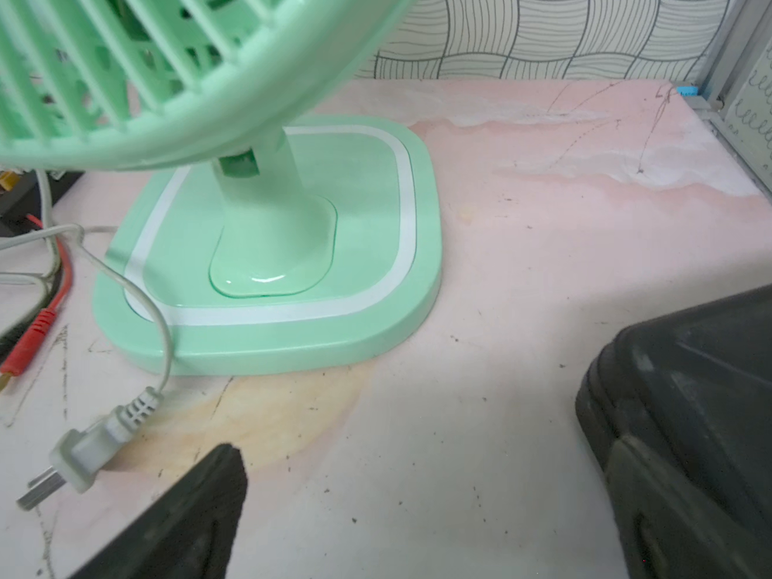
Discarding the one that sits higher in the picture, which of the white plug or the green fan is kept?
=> the white plug
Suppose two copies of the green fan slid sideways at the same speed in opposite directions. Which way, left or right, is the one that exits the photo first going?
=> left
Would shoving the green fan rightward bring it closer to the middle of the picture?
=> yes
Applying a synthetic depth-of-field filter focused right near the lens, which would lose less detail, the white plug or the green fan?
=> the green fan
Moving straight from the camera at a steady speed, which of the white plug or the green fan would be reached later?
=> the white plug
